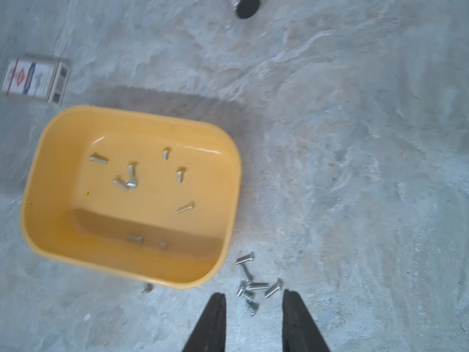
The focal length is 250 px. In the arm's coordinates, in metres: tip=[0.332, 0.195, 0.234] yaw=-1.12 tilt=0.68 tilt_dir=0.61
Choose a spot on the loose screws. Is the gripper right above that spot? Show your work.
Loose screws: at (257, 286)
Where the gripper would land: (277, 242)
Offset right in the picture: about -0.025 m
Offset up in the picture: about -0.049 m
Picture right, in the arm's axes = (cos(yaw), sin(yaw)) = (cos(-1.12), sin(-1.12)) = (0.436, -0.900)
Picture up, in the arm's axes = (-sin(yaw), cos(yaw)) = (0.900, 0.436)
Move = offset right * picture right + offset up * picture up = -0.025 * (0.436, -0.900) + (-0.049) * (0.900, 0.436) = (-0.055, 0.001) m
Target = tip + move = (0.332, 0.195) + (-0.055, 0.001) = (0.277, 0.196) m
Length of the move = sqrt((-0.055)^2 + 0.001^2) = 0.055 m
Lined up (within 0.02 m)? 0.055 >= 0.02, so no
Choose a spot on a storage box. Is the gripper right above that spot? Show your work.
Storage box: at (31, 193)
Where the gripper would land: (277, 242)
Offset right in the picture: about -0.303 m
Offset up in the picture: about 0.052 m
Picture right, in the arm's axes = (cos(yaw), sin(yaw)) = (cos(-1.12), sin(-1.12)) = (0.436, -0.900)
Picture up, in the arm's axes = (-sin(yaw), cos(yaw)) = (0.900, 0.436)
Move = offset right * picture right + offset up * picture up = -0.303 * (0.436, -0.900) + 0.052 * (0.900, 0.436) = (-0.085, 0.295) m
Target = tip + move = (0.332, 0.195) + (-0.085, 0.295) = (0.247, 0.490) m
Length of the move = sqrt((-0.085)^2 + 0.295^2) = 0.307 m
Lined up (within 0.02 m)? 0.307 >= 0.02, so no
